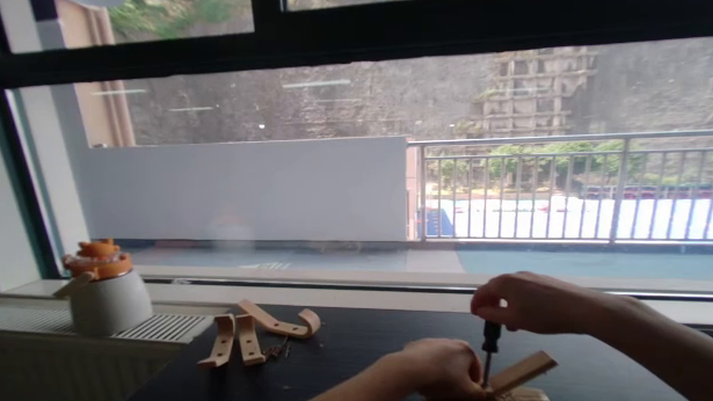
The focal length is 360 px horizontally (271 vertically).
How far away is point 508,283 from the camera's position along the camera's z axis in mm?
320

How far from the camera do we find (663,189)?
117.68 inches

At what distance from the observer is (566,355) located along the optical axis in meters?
0.481

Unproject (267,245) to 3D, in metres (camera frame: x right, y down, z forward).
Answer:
(-0.279, 0.189, 1.114)

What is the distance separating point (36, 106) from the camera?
3.023ft

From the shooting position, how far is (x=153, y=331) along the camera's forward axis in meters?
0.612

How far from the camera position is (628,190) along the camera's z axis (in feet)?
9.709

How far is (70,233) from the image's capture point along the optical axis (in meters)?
1.001

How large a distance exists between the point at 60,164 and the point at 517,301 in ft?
3.900

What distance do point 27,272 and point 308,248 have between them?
0.707m

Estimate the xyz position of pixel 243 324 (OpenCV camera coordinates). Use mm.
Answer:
(-185, 270, 574)

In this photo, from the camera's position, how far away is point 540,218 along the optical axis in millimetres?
3094

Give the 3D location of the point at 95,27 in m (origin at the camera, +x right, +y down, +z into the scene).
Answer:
(-2.401, -2.099, 3.397)

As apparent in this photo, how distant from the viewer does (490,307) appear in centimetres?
33.9
